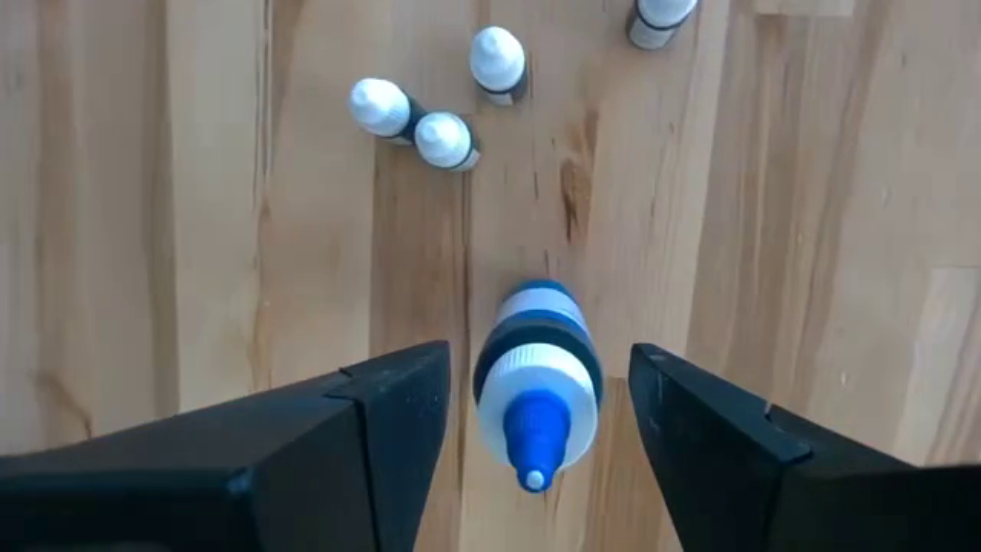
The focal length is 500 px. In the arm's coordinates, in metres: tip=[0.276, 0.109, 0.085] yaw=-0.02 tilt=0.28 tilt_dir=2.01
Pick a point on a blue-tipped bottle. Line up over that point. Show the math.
Blue-tipped bottle: pixel (534, 382)
Spot straight below the gripper: (548, 361)
Error right in the picture ≈ -0.003 m
Error up in the picture ≈ -0.003 m
Picture right, in the arm's axes = (cos(yaw), sin(yaw)) = (cos(-0.02), sin(-0.02)) = (1.000, -0.020)
Picture up, in the arm's axes = (-sin(yaw), cos(yaw)) = (0.020, 1.000)
Move = error right · picture right + error up · picture up = -0.003 · (1.000, -0.020) + (-0.003) · (0.020, 1.000) = (-0.003, -0.003) m
Target = tip + move = (0.276, 0.109) + (-0.003, -0.003) = (0.273, 0.106) m
Distance to move = √((-0.003)² + (-0.003)²) = 0.004 m
Lined up to begin with (within 0.02 m)? 0.004 < 0.02, so yes
